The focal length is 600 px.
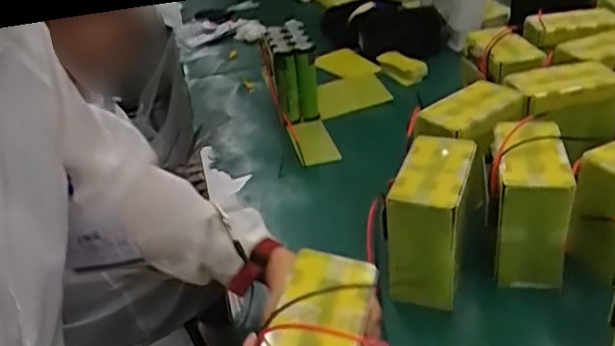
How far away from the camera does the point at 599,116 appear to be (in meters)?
0.83

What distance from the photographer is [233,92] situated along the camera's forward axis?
4.043 ft

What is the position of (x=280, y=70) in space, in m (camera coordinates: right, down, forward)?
(-0.047, -0.181, 1.056)

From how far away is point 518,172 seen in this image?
644 millimetres

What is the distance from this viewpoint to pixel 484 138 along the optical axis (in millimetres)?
743

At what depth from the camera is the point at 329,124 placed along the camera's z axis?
1.07 meters

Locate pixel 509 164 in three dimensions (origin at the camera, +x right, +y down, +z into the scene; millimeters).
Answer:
(221, -9, 653)

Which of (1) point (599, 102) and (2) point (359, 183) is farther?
(2) point (359, 183)

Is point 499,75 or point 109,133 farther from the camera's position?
point 499,75

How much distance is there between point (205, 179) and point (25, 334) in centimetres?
44.9

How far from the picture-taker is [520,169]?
2.117 feet

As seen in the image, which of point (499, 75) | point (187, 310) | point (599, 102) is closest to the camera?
point (599, 102)

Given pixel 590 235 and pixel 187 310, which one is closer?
pixel 590 235

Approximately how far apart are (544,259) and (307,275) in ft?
0.95

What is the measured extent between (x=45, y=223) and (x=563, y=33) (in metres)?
0.84

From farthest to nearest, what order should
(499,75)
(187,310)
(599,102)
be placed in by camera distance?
(187,310) > (499,75) > (599,102)

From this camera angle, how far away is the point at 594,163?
645mm

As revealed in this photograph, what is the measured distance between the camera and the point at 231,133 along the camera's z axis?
3.600 ft

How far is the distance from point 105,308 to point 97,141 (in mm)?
413

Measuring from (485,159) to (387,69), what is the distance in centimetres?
51.3

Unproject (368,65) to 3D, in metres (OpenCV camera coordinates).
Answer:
(0.136, -0.239, 1.321)

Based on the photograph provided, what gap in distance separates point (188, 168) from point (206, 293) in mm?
216

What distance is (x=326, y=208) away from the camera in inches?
39.86
